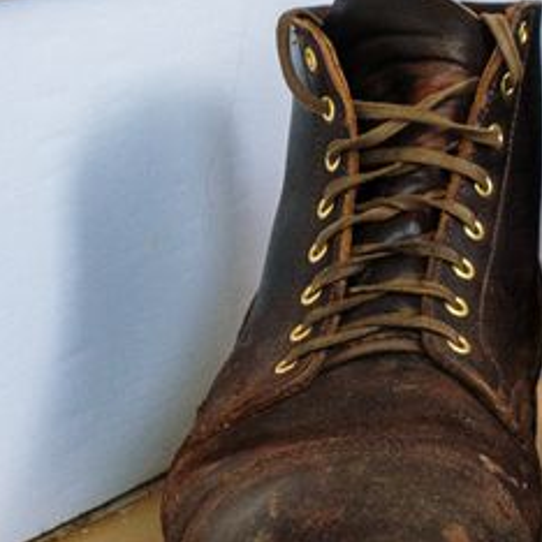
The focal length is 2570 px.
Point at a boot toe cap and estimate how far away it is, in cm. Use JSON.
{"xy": [348, 519], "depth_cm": 68.8}
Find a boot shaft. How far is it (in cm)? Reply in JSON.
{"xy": [404, 202], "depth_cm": 76.8}
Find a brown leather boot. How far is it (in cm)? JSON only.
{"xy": [381, 355], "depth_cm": 74.5}
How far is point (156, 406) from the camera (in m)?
0.866
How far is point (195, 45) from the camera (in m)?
0.861
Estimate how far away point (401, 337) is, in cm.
74.9
